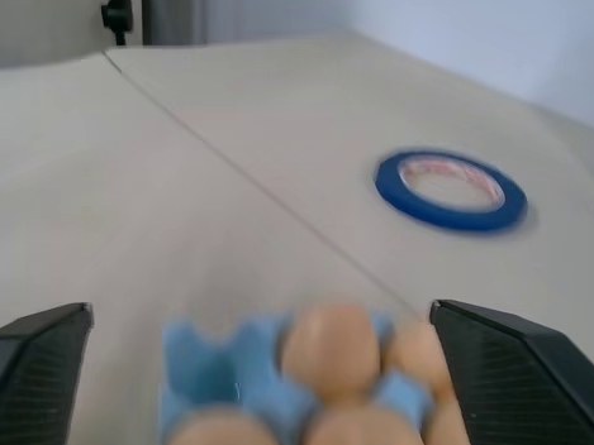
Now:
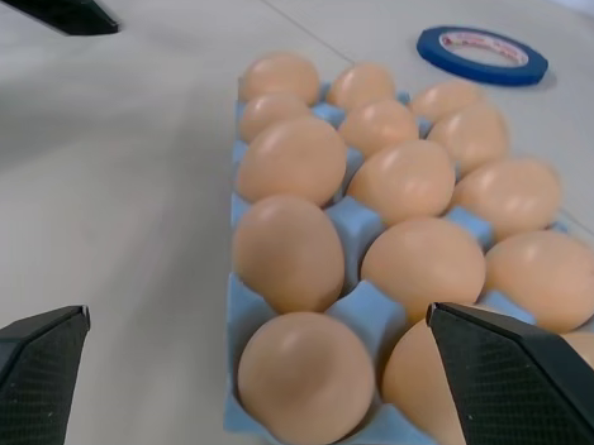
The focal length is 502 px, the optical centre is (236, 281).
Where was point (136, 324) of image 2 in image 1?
out of view
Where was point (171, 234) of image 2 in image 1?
out of view
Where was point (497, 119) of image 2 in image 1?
hidden
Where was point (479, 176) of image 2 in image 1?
out of view
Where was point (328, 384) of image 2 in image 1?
out of view
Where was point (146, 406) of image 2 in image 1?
out of view
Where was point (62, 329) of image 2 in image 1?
on the gripper
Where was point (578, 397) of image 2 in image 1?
on the gripper
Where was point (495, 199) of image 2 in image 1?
out of view
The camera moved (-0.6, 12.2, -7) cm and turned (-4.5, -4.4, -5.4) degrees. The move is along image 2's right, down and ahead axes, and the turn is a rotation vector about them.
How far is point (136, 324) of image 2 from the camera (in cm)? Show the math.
Match in image 1: out of view, so can't triangulate
Depth by eye ≈ 20.1 cm
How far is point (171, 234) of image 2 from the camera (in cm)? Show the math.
Match in image 1: out of view, so can't triangulate
Depth by eye ≈ 24.5 cm
